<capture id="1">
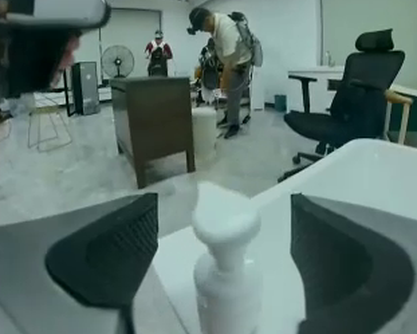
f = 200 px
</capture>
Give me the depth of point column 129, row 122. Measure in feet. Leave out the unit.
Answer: 4.0
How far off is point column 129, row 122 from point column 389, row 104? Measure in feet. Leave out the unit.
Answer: 5.4
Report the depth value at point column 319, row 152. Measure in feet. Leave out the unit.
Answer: 4.2
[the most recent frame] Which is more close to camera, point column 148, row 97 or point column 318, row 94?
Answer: point column 148, row 97
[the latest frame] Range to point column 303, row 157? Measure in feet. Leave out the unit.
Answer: 5.3
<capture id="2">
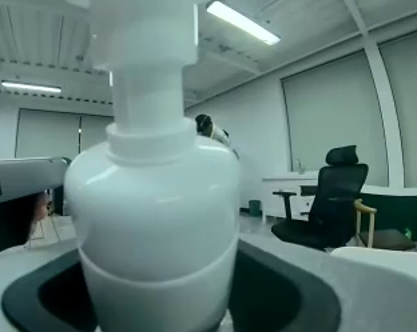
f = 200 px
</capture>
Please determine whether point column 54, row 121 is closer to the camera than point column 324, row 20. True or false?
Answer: false
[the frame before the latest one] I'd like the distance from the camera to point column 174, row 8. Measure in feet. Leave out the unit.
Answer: 14.3
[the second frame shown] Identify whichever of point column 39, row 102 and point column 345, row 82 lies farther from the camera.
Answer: point column 39, row 102
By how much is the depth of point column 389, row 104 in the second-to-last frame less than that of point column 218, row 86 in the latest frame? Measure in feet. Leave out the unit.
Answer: 11.6
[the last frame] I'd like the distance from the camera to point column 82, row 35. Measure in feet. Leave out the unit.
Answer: 6.9
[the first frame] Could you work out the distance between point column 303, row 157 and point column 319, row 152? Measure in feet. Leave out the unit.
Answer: 1.2
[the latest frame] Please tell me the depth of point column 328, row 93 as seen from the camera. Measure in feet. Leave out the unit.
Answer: 9.9
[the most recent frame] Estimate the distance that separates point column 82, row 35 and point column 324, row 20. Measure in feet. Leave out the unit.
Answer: 11.3
